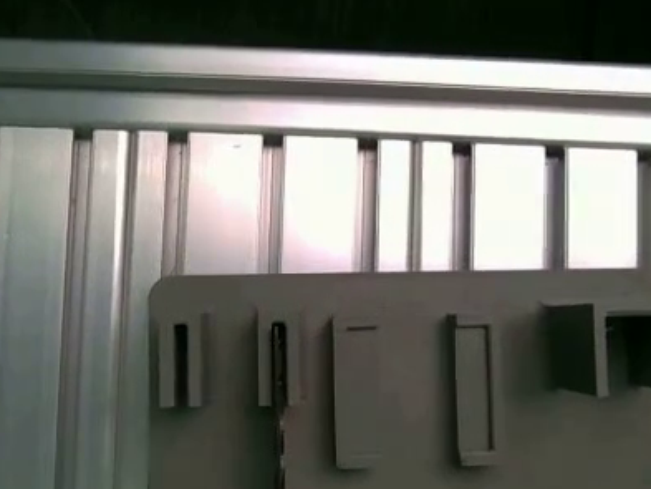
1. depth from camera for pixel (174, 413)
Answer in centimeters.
25.5 centimeters
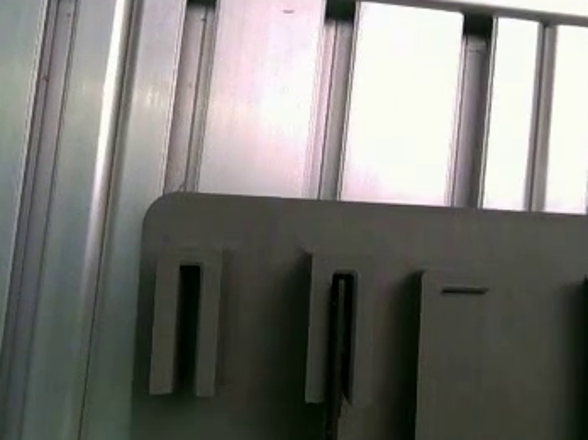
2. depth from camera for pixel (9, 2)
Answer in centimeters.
18.8 centimeters
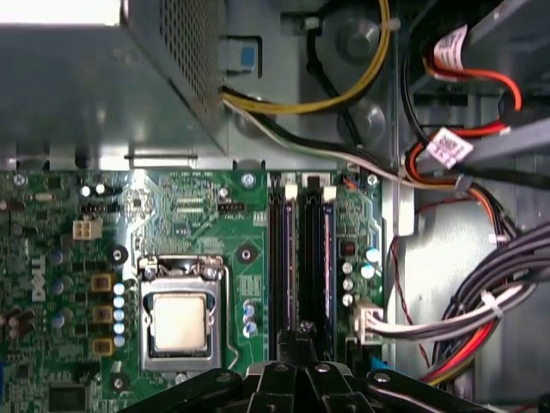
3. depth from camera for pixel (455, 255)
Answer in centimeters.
21.9 centimeters
